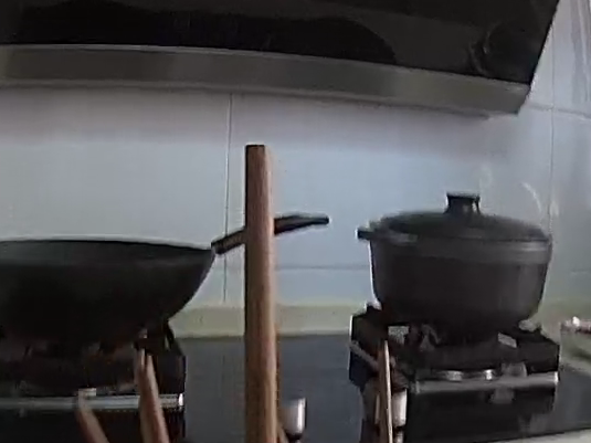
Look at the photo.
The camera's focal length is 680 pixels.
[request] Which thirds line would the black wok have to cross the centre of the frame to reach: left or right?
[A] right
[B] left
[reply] A
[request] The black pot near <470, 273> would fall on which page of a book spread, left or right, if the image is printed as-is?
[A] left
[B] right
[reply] B
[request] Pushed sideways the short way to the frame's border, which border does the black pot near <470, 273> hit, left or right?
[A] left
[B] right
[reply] B
